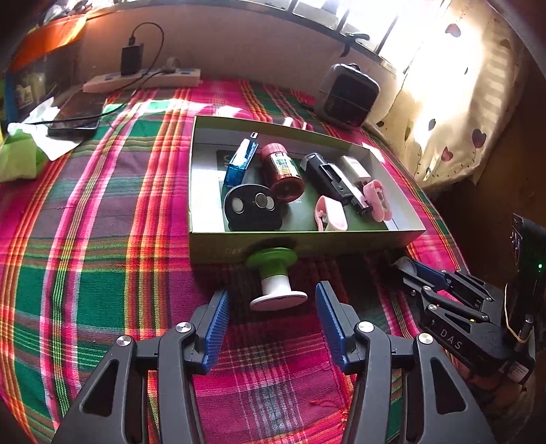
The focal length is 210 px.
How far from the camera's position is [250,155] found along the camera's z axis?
0.593 feet

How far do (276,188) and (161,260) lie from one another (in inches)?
4.12

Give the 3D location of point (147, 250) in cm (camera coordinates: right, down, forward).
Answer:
(-8.4, 1.2, 12.5)

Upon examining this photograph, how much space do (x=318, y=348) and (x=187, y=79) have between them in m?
0.45

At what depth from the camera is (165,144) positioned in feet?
0.63

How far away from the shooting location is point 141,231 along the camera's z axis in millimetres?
131

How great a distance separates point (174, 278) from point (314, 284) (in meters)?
0.10

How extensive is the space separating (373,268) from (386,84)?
2.044 feet

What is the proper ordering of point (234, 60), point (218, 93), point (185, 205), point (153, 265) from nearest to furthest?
point (153, 265) < point (185, 205) < point (218, 93) < point (234, 60)

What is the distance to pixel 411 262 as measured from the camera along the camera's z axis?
0.18m

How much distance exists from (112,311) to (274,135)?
22.7cm

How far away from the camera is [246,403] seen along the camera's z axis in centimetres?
9.1

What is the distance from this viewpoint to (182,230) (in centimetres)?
14.3

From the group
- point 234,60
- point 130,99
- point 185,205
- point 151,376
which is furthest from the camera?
point 234,60

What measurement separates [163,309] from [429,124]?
70.9cm

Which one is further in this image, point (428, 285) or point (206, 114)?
point (206, 114)

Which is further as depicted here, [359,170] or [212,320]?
[359,170]

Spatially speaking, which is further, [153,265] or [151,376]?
[153,265]

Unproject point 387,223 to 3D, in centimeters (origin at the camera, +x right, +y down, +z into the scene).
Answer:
(14.4, -1.1, 23.4)

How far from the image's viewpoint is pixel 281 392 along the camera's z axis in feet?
0.33

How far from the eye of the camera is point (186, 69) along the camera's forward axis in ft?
1.05

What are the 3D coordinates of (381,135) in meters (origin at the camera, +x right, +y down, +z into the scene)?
(0.293, -0.261, 0.467)

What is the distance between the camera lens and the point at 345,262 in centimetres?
17.6
